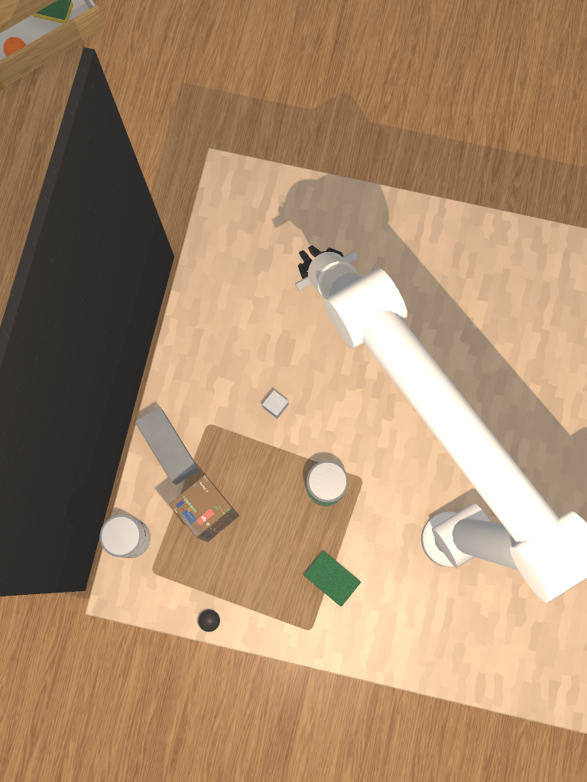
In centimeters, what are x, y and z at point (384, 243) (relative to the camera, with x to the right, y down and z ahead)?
(18.1, -29.2, 187.7)

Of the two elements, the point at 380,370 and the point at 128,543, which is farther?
the point at 380,370

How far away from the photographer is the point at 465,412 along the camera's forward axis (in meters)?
1.157

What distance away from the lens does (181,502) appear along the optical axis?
1.573 meters

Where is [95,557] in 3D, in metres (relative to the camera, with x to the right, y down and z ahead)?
(-0.536, 0.449, 2.560)

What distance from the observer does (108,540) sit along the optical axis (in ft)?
5.443

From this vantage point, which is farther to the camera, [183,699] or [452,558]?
[183,699]

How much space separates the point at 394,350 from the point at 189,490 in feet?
1.752

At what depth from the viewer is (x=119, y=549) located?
5.432 ft

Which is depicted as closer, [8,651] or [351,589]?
[351,589]

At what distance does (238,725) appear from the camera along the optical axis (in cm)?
247.5

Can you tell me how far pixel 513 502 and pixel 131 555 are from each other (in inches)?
31.82

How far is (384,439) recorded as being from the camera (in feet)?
5.912

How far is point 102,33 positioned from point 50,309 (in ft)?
4.813

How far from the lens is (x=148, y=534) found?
174.3 cm

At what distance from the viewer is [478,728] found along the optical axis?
2.470m

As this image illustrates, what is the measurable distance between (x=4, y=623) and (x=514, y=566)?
172.8cm
